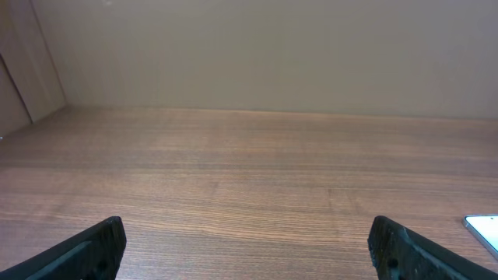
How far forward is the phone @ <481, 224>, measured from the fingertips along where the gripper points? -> I'd say 0.159 metres.
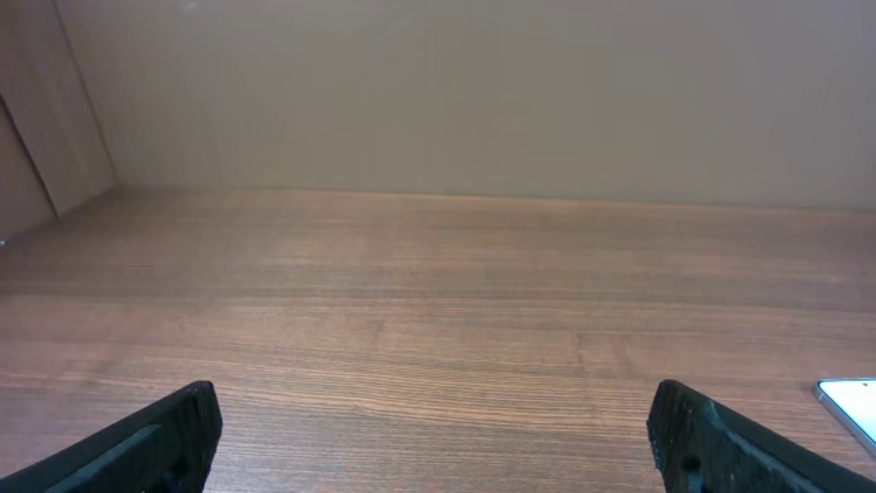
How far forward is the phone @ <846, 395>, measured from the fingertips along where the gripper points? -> I'd say 0.159 metres.
